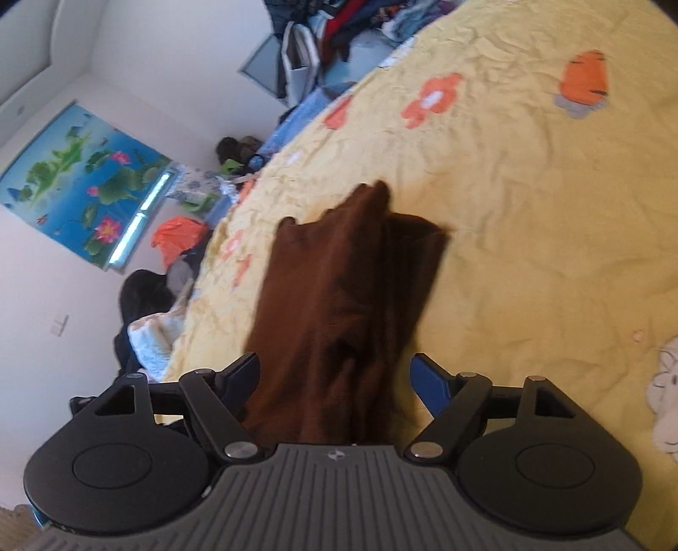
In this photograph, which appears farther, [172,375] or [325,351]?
[172,375]

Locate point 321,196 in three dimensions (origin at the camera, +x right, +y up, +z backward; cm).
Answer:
(-2.1, 12.9, -45.4)

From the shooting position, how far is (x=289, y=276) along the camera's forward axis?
33.7 cm

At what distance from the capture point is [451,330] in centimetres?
18.2

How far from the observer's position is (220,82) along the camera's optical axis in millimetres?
2260

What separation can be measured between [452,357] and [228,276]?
573 millimetres

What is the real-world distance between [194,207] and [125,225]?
24.76 inches

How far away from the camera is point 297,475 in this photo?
4.9 cm

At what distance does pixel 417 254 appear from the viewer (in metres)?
0.226

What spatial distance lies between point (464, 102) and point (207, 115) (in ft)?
10.075

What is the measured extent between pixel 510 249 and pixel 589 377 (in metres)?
0.093

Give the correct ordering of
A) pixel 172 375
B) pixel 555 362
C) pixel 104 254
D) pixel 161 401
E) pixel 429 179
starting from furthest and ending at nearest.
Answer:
pixel 104 254 > pixel 172 375 > pixel 429 179 > pixel 555 362 > pixel 161 401

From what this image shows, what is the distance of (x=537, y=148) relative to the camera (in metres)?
0.179

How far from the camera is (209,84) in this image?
228.0 centimetres

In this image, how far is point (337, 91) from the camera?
95.2cm

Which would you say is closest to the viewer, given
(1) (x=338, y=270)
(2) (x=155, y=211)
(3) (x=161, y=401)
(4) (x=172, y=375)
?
(3) (x=161, y=401)

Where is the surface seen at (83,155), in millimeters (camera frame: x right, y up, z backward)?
(-2163, 1106, -1886)

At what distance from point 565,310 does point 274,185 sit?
2.218 feet

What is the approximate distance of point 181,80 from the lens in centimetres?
221.0

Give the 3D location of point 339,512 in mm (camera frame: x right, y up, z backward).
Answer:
(1, -35, -40)

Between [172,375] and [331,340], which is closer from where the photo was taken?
[331,340]

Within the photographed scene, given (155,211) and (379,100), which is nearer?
(379,100)

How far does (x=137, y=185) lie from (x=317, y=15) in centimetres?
195.9
